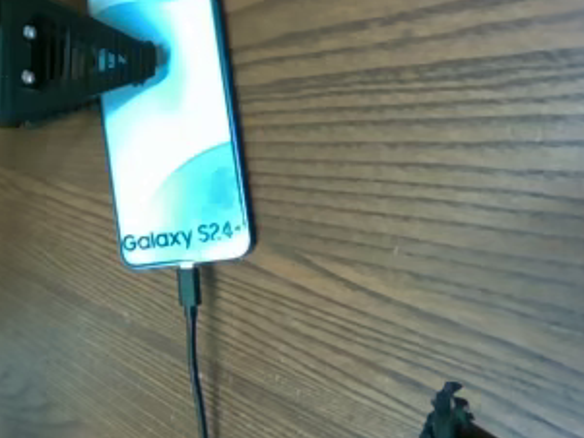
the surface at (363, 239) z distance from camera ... 28.3 cm
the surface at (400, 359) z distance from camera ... 27.9 cm
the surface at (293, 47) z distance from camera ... 29.5 cm
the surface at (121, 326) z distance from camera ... 38.2 cm
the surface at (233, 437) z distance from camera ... 33.6 cm
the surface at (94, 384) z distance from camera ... 40.3 cm
